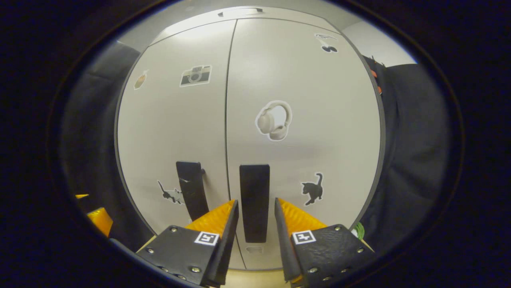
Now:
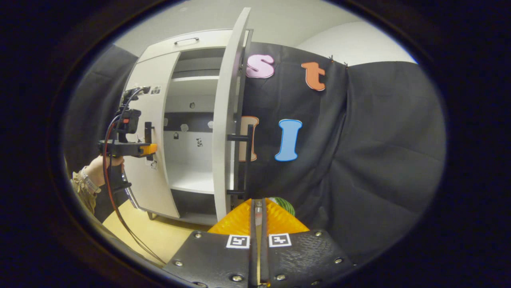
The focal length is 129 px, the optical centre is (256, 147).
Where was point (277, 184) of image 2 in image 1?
hidden
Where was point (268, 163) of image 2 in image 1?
hidden
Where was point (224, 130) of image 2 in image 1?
moved
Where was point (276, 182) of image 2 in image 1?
hidden
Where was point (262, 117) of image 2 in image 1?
hidden
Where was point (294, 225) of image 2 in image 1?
on the gripper
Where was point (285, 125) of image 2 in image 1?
hidden
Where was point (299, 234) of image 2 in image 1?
on the gripper
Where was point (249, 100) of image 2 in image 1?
hidden
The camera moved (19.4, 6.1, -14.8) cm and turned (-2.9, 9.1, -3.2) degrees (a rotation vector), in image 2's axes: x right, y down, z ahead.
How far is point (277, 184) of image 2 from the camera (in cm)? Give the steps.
Match in image 1: hidden, so can't triangulate
Depth: about 66.1 cm
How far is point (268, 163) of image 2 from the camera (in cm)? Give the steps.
Match in image 1: hidden, so can't triangulate
Depth: about 64.3 cm
